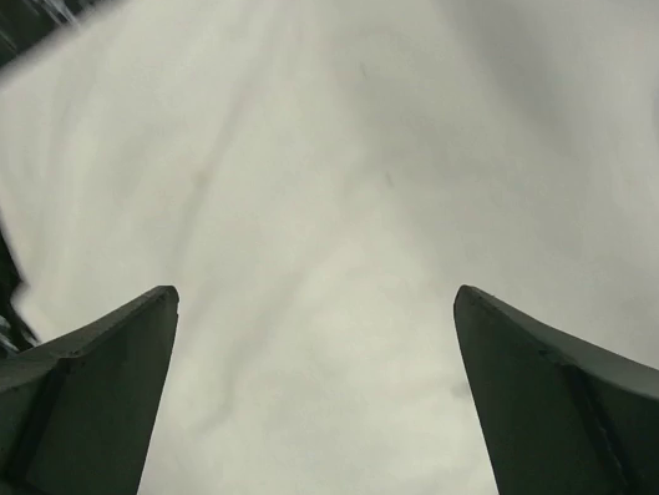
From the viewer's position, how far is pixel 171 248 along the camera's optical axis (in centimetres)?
42.9

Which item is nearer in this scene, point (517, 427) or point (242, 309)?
point (517, 427)

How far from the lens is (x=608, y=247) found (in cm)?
29.9

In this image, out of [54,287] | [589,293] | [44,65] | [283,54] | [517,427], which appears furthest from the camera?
[54,287]

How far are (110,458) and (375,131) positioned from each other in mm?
278

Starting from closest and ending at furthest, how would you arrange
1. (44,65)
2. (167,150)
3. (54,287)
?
(167,150), (44,65), (54,287)

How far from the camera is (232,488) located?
459 millimetres

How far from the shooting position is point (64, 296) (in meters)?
0.495

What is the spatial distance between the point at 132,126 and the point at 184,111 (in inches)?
2.30

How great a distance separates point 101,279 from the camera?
47.0 cm

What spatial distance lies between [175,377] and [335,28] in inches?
13.22

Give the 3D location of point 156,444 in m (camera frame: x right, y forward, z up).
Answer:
(-0.173, 0.487, -0.197)

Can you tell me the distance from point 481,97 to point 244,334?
10.33 inches

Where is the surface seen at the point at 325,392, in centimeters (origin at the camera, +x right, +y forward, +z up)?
(-0.3, 39.8, -11.7)

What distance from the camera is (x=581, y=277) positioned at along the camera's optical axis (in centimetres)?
30.8

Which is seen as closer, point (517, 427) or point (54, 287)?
point (517, 427)

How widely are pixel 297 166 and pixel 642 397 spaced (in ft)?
1.036

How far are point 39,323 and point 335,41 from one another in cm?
43.1

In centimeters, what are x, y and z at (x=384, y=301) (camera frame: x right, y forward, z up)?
(4.0, 36.2, -3.9)

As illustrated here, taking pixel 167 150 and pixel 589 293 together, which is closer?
pixel 589 293

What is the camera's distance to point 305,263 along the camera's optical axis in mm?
380

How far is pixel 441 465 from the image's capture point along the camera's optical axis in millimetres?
372

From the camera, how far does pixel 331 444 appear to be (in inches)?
15.96
